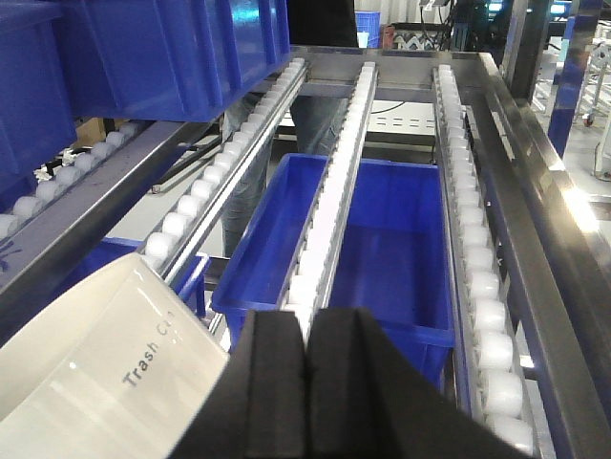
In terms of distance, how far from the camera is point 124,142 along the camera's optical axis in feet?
2.120

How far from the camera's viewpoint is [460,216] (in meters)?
0.484

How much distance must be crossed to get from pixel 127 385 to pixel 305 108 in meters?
1.059

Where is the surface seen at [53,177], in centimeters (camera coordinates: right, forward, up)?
(-30.1, 57.0, 4.4)

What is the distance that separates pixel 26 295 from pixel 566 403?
415 millimetres

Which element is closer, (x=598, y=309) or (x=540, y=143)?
(x=598, y=309)

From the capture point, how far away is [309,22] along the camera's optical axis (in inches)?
44.16

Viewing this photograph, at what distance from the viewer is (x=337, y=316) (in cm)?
11.0

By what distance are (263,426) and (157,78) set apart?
0.582 m

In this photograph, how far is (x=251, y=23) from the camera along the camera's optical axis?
69.4 cm

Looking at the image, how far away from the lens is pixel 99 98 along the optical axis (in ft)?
2.019

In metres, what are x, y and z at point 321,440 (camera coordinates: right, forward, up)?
(0.003, 0.076, -0.036)

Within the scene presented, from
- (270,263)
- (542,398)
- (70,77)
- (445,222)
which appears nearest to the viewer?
(542,398)

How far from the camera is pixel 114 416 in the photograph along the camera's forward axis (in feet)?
0.697

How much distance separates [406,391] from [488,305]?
1.047ft

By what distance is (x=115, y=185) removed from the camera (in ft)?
1.627

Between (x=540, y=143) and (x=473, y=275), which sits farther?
(x=540, y=143)

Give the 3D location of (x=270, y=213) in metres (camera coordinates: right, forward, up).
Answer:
(-0.067, 0.912, 0.001)

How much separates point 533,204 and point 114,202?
16.78 inches

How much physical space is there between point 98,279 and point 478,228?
34.2 cm

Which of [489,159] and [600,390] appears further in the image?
[489,159]

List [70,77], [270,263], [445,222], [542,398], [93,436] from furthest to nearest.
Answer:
[270,263] → [70,77] → [445,222] → [542,398] → [93,436]

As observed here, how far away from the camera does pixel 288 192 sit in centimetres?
100.0
